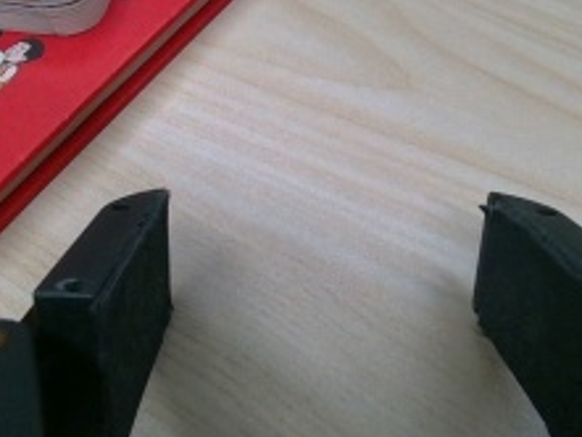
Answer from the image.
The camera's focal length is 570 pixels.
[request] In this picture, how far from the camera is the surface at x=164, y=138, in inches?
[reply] 4.9 inches
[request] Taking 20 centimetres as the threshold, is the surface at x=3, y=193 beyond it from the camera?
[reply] no
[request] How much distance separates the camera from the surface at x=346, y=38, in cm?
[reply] 14.1 centimetres
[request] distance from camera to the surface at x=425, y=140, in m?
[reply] 0.127 metres
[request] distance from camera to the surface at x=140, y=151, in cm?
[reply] 12.3 centimetres
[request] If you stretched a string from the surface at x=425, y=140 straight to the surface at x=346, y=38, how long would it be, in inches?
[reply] 1.4 inches
